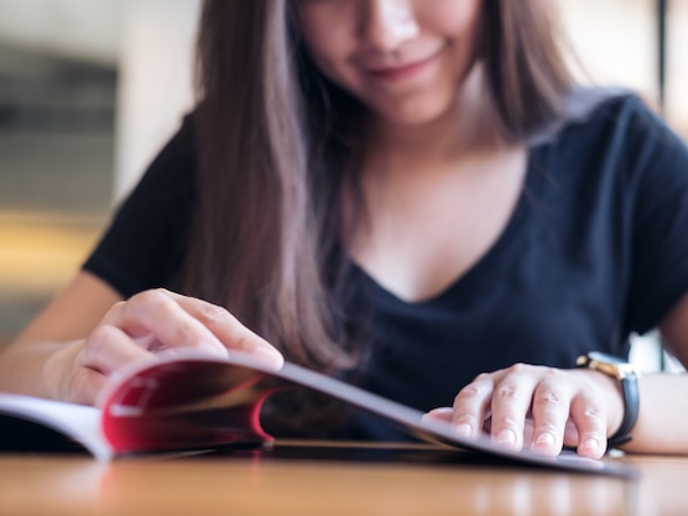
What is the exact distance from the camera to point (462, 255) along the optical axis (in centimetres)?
98

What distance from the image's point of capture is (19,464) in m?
0.44

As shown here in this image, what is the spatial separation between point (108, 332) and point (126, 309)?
17 mm

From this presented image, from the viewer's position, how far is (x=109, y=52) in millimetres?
4062

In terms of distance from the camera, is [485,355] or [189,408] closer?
[189,408]

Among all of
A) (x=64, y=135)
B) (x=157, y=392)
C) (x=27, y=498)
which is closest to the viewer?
(x=27, y=498)

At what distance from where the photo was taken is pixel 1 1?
3.89 m

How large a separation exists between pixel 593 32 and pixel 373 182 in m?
2.46

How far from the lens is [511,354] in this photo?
2.93 feet

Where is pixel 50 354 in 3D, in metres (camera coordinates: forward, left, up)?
(0.77, 0.24, -0.08)

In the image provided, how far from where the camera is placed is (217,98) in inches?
39.4

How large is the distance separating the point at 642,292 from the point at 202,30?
1.78 ft

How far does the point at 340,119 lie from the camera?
108 cm

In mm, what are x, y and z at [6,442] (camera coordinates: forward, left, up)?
(496, 177, -97)

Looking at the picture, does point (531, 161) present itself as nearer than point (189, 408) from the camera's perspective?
No

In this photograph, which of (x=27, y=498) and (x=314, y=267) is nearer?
(x=27, y=498)

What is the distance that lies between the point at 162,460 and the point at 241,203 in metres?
0.50

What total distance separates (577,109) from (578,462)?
67 centimetres

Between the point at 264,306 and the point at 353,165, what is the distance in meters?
0.25

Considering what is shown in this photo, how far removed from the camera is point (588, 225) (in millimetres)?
984

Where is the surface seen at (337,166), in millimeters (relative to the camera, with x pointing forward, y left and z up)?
(1045, 8, 101)

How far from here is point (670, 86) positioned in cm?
324

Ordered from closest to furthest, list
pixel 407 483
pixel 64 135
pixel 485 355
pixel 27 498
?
pixel 27 498 < pixel 407 483 < pixel 485 355 < pixel 64 135
